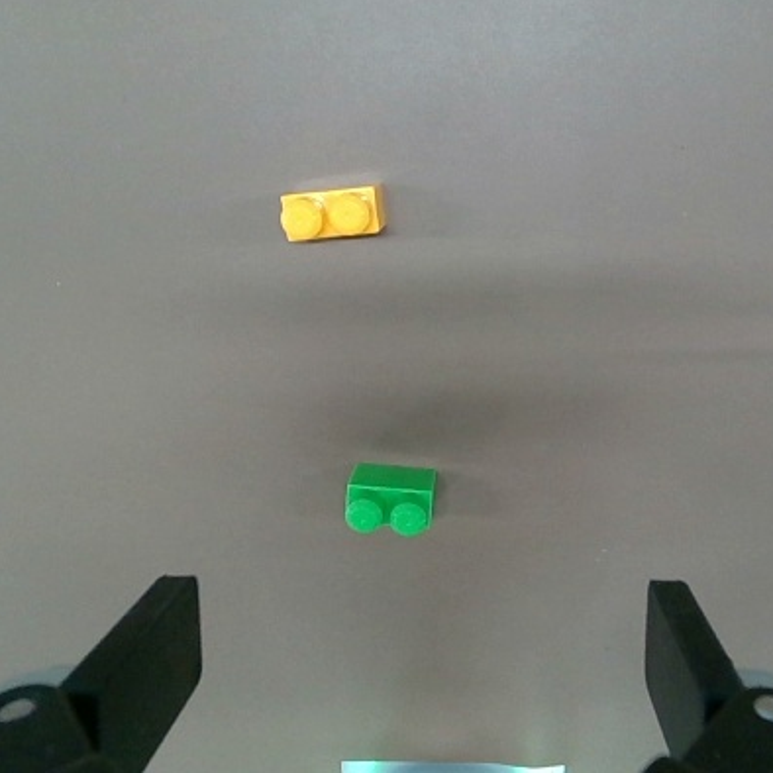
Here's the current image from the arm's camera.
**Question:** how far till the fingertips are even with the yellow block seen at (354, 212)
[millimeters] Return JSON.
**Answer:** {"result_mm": 354}

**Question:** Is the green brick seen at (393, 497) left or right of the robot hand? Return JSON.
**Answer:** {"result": "left"}

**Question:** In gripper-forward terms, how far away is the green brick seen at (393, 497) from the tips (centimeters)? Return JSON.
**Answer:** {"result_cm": 38.1}

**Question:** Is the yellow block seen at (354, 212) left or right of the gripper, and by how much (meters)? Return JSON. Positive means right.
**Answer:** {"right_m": -0.071}

